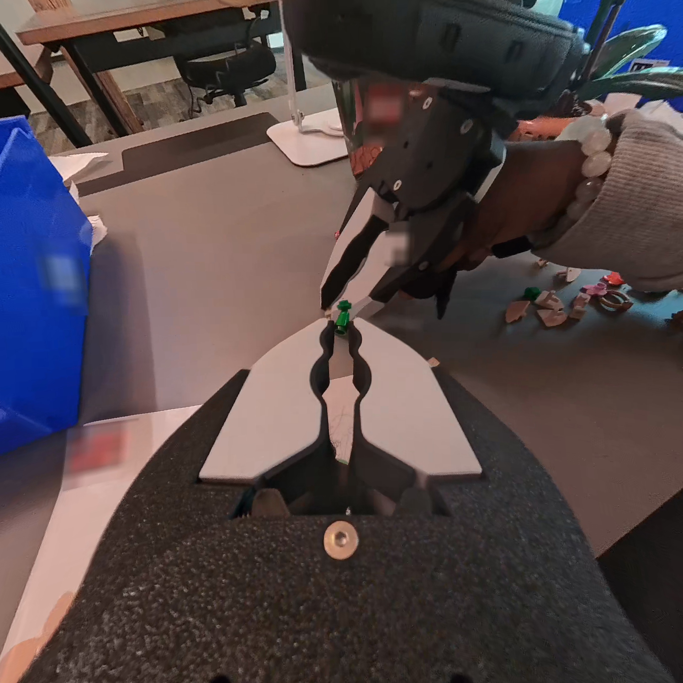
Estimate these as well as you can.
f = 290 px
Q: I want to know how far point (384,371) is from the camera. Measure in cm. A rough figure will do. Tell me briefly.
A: The distance between the lens and point (384,371) is 9 centimetres.
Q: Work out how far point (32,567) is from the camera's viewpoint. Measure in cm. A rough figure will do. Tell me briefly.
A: The camera sees point (32,567) at a depth of 15 centimetres.
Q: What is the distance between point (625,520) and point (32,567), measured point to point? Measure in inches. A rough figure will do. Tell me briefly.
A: The real-world distance between point (625,520) and point (32,567) is approximately 12 inches.
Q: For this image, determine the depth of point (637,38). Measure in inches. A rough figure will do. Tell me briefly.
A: In camera coordinates, point (637,38) has a depth of 9 inches.
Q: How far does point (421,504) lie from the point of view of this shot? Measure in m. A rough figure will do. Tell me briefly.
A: The depth of point (421,504) is 0.06 metres.
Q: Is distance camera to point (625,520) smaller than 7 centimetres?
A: no
